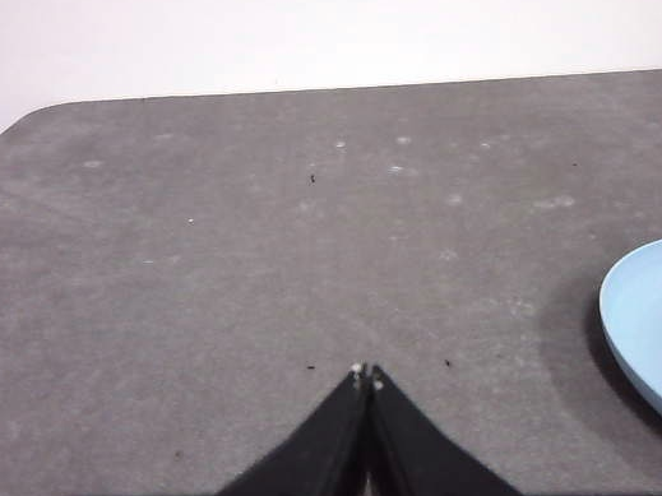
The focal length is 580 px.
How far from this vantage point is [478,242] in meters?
0.41

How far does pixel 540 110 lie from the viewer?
0.64 metres

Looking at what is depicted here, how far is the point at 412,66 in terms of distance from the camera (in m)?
0.74

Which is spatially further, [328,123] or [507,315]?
[328,123]

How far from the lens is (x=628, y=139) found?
0.56 metres

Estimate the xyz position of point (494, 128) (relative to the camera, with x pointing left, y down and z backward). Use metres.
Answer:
(-0.171, -0.126, -0.603)

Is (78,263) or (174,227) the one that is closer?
(78,263)

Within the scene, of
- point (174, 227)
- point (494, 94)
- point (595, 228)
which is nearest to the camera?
point (595, 228)

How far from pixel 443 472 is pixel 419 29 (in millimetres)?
715

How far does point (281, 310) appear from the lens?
35.4 centimetres

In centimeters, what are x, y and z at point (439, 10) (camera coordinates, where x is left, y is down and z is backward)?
(-13.2, -28.9, -71.2)

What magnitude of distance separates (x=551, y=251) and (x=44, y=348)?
1.061 feet

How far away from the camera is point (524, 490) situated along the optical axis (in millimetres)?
236

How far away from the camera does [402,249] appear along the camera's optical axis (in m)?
0.41

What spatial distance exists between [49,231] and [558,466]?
39.6 centimetres

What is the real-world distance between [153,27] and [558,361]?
0.62 metres

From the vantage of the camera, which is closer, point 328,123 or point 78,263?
point 78,263

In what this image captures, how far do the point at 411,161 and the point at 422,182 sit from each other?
1.87 inches

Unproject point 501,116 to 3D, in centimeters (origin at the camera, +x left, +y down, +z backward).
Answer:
(-18.8, -14.4, -63.3)

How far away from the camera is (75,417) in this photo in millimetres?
290

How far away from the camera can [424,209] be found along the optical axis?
0.46m

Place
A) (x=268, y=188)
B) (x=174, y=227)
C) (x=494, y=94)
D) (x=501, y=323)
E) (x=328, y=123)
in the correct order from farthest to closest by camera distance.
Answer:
(x=494, y=94) > (x=328, y=123) > (x=268, y=188) > (x=174, y=227) > (x=501, y=323)

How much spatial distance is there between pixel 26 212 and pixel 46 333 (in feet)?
0.60
